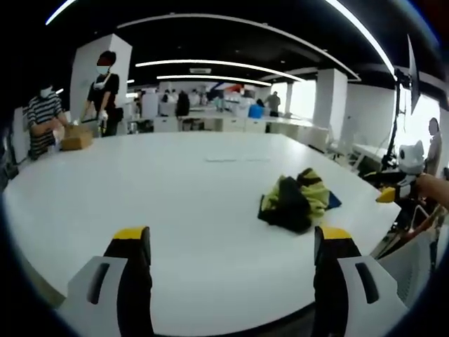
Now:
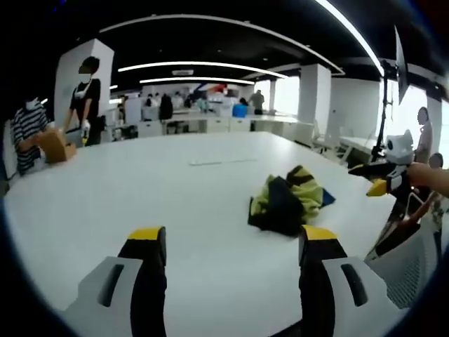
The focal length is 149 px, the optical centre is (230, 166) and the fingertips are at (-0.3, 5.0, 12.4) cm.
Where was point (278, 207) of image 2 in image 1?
[287, 205]
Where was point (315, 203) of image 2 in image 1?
[321, 204]
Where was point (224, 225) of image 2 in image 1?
[236, 218]
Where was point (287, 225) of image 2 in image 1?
[294, 222]
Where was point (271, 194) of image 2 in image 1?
[281, 192]
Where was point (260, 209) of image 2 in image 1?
[270, 206]
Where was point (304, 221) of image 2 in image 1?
[309, 220]
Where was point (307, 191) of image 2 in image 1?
[314, 192]
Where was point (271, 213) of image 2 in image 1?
[280, 210]
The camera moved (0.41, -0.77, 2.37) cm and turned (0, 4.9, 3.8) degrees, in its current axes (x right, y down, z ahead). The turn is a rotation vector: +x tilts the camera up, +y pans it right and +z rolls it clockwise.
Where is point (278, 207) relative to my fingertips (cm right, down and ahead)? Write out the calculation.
Same point in image 1: (287, 205)
Lens distortion: small
Without the rotation = (287, 205) rotated by (0, -4.9, -3.8) degrees = (275, 201)
Disparity in y = 201 − 207 = -6 px, too small to triangulate
Depth by eye ≈ 29.6 cm
Right of the camera ≈ 10.1 cm
Down from the camera ≈ 8.7 cm
Offset = (right, down, depth) − fingertips = (10.1, 8.7, 29.6) − (-0.3, 5.0, 12.4) = (10.4, 3.7, 17.2) cm
Between the fingers? no
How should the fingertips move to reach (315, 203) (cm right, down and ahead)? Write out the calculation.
Same point in image 1: (321, 204)
Lens distortion: too large to triangulate
Depth by eye ≈ 28.1 cm
Right of the camera ≈ 18.5 cm
Down from the camera ≈ 8.3 cm
Offset = (right, down, depth) − fingertips = (18.5, 8.3, 28.1) − (-0.3, 5.0, 12.4) = (18.8, 3.3, 15.7) cm
Between the fingers? no
